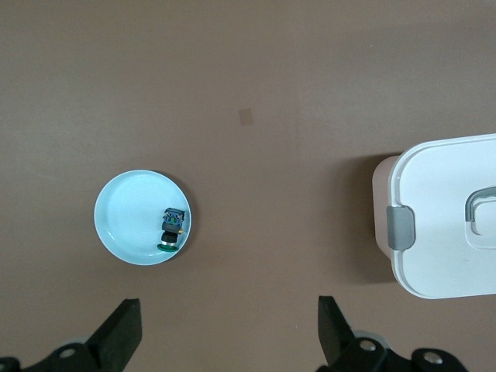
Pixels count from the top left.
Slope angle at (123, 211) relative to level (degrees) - 0°
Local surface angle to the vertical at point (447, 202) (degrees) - 90°
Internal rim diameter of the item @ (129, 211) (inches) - 6.9 inches
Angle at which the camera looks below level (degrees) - 84°
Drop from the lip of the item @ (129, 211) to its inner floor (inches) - 0.6 inches
